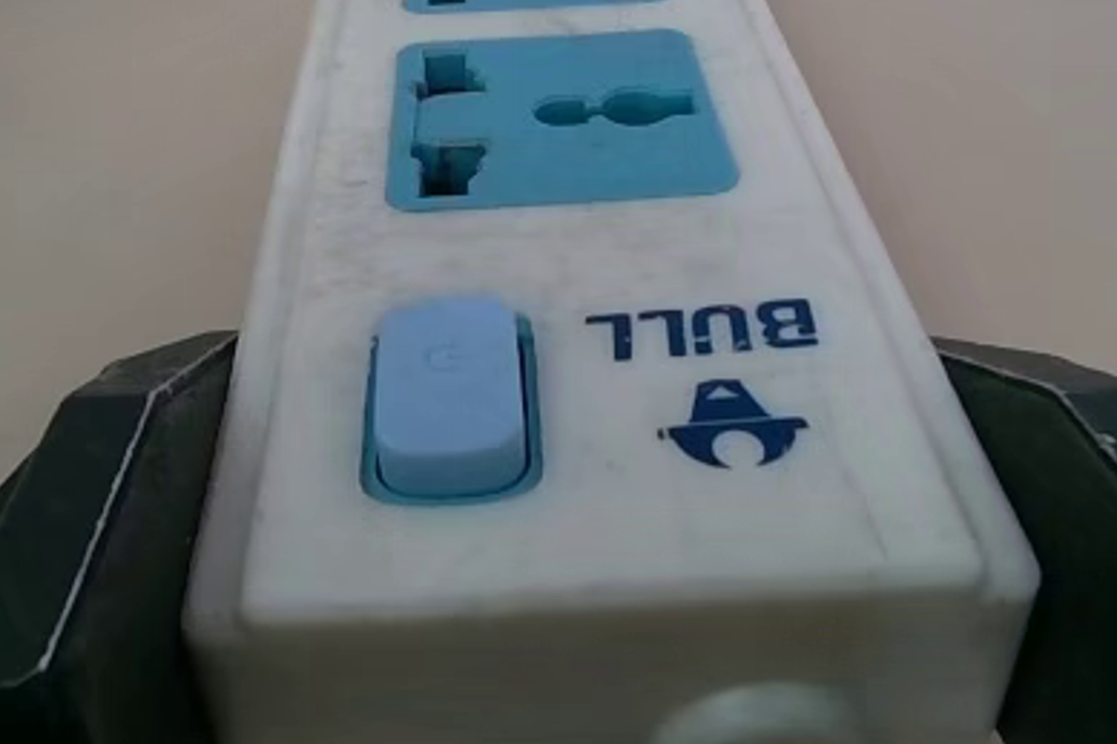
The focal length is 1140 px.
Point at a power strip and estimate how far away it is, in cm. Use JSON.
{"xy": [604, 507], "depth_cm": 7.4}
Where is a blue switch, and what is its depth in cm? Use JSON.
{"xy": [452, 406], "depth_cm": 7.7}
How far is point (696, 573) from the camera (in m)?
0.070
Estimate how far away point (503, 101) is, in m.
0.113
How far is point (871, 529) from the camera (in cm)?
7.2
